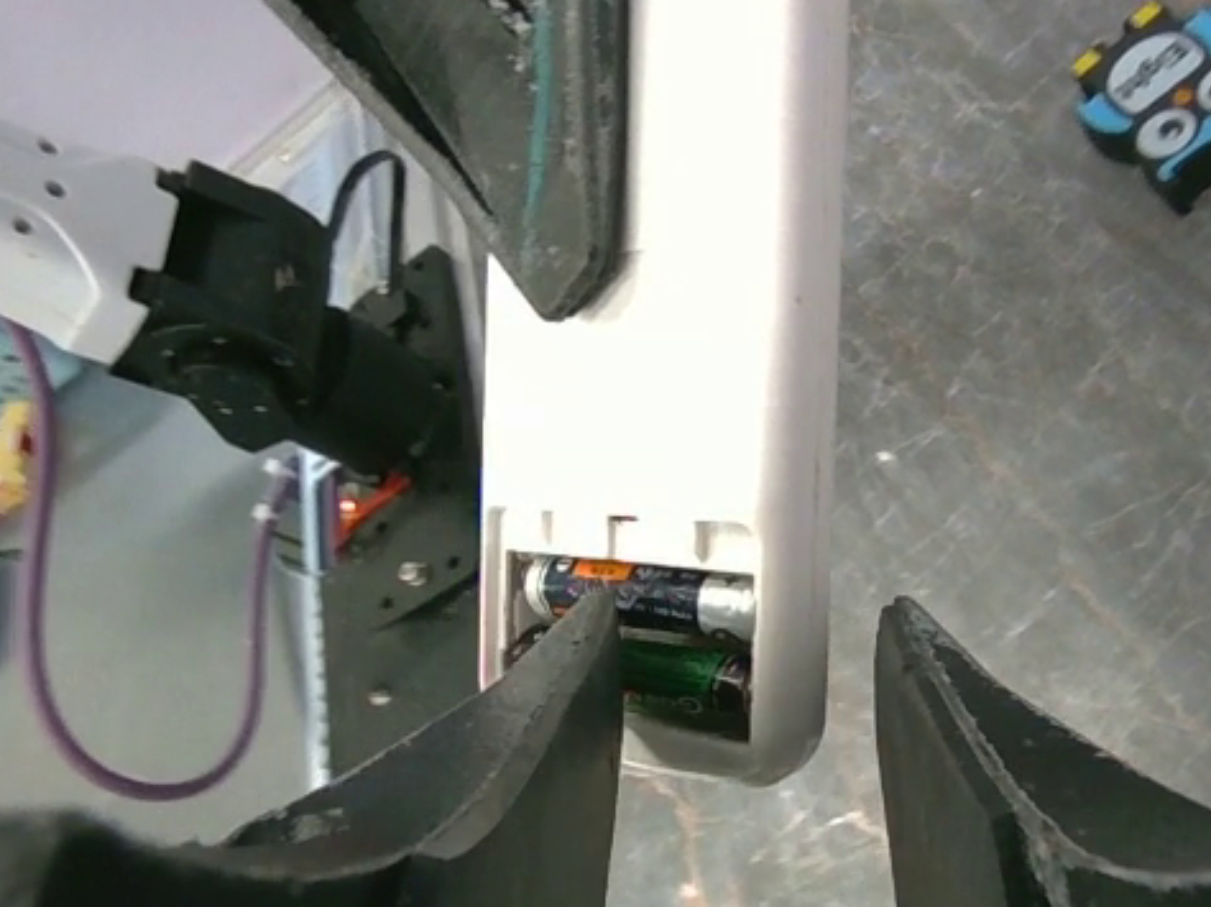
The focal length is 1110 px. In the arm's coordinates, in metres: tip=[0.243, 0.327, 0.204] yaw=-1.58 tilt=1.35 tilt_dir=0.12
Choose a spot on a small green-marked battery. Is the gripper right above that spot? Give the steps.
Small green-marked battery: pixel (691, 685)
Spot straight below the gripper: (751, 615)
Offset right in the image ≈ -0.004 m
Offset up in the image ≈ -0.011 m
Image right, in the arm's axes = (cos(yaw), sin(yaw)) = (cos(-1.58), sin(-1.58)) = (-0.009, -1.000)
Image up, in the arm's axes = (-sin(yaw), cos(yaw)) = (1.000, -0.009)
Move = offset right × image right + offset up × image up = -0.004 × (-0.009, -1.000) + (-0.011) × (1.000, -0.009) = (-0.011, 0.004) m
Goal = tip + move = (0.243, 0.327) + (-0.011, 0.004) = (0.232, 0.331) m
Distance to move = √((-0.011)² + 0.004²) = 0.012 m
Lined up (within 0.02 m)? 0.012 < 0.02, so yes
